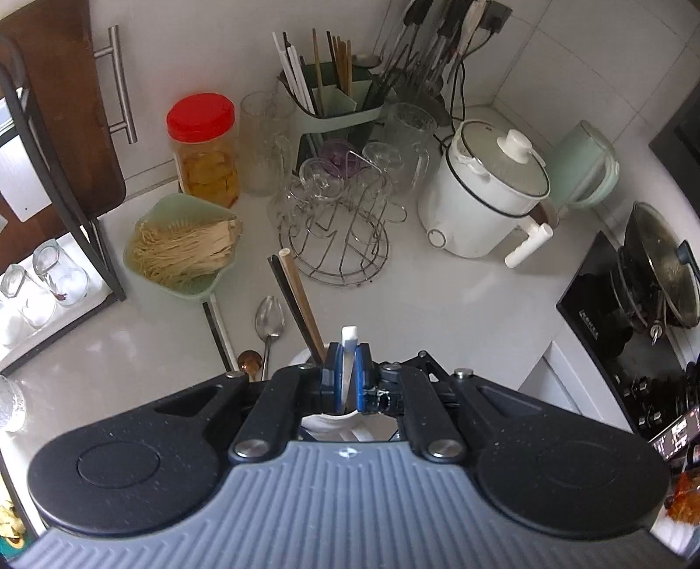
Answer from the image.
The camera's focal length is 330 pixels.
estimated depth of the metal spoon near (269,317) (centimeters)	42.0
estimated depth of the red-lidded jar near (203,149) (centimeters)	36.5
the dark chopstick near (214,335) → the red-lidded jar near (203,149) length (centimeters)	23.7
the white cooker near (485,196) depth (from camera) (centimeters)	43.1
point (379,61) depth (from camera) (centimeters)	47.9
